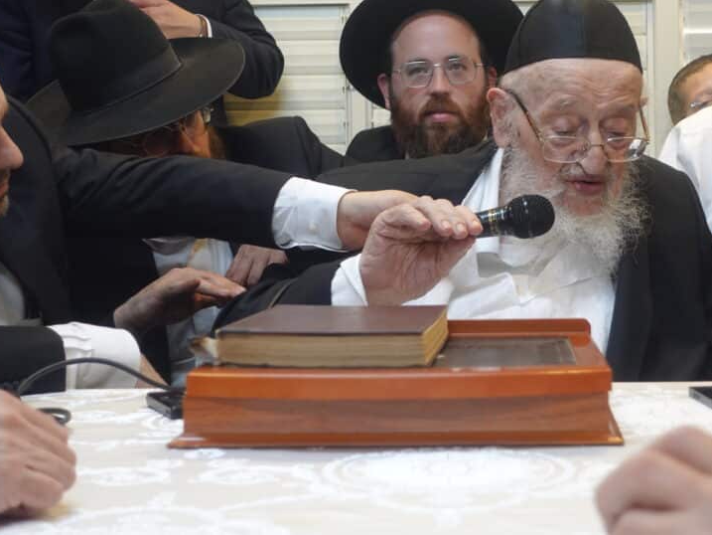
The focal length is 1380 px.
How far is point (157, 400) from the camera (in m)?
1.444
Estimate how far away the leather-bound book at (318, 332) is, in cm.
144.0
